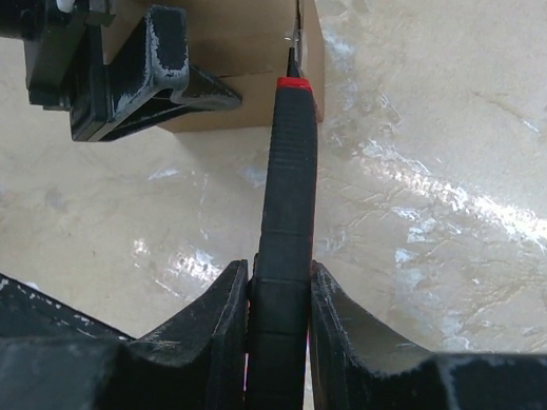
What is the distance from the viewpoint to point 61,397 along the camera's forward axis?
3.1cm

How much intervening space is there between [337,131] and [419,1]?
0.101 metres

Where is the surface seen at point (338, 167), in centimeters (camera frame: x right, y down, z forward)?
(4.4, -2.5, 27.7)

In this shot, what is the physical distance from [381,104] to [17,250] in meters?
0.296

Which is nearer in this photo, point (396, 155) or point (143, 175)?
point (396, 155)

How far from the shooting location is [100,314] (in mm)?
306

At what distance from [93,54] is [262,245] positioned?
0.305 ft

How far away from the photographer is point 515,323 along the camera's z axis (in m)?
0.244

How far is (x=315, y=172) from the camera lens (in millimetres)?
142

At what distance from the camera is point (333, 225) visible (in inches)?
10.80

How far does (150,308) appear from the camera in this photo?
29.8 cm

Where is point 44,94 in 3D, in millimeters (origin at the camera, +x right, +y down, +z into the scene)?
(-93, -45, 171)

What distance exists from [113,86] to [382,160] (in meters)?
0.177

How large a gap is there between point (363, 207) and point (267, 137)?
8.1 centimetres

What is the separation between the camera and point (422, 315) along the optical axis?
0.842 ft

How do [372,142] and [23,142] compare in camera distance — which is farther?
[23,142]

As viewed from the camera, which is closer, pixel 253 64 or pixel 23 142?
pixel 253 64

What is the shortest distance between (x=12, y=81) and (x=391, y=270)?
0.331 meters

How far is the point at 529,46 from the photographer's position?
25.7cm

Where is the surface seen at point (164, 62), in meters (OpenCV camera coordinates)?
(-0.030, -0.039, 0.117)

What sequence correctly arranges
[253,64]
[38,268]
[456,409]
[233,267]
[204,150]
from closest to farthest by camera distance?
[456,409], [233,267], [253,64], [204,150], [38,268]

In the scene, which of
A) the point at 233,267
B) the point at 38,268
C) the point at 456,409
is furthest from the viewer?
the point at 38,268

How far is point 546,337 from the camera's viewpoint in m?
0.240
